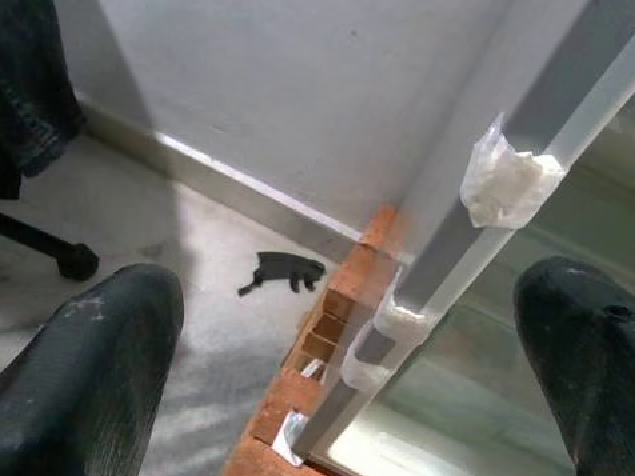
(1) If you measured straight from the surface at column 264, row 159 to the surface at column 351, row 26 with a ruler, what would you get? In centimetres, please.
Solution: 27.9
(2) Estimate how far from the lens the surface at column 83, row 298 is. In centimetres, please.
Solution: 7.7
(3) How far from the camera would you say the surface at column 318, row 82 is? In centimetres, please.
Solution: 76.2
